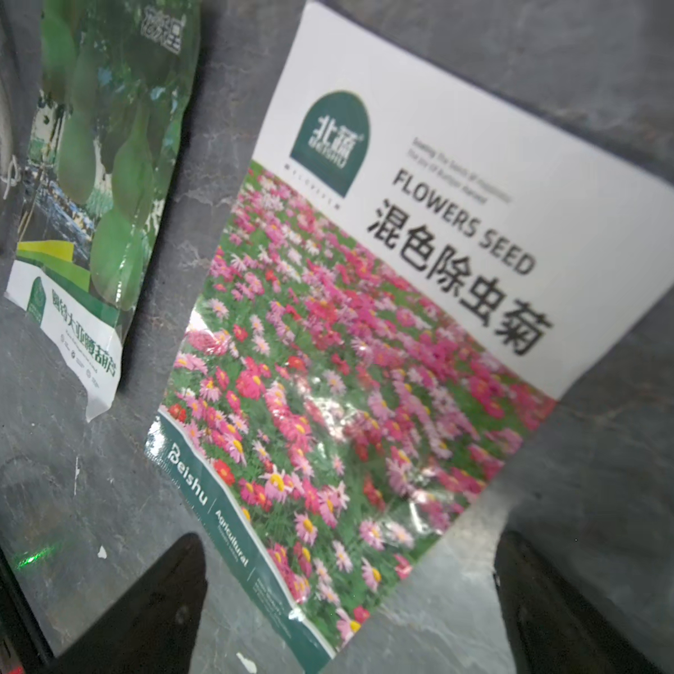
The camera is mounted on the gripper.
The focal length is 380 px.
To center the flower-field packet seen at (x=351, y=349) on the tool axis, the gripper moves 0.001 m to the left and 0.035 m up.
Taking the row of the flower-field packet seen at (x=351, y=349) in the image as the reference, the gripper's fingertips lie below it.
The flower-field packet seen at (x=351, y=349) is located 0.050 m from the end effector's fingertips.
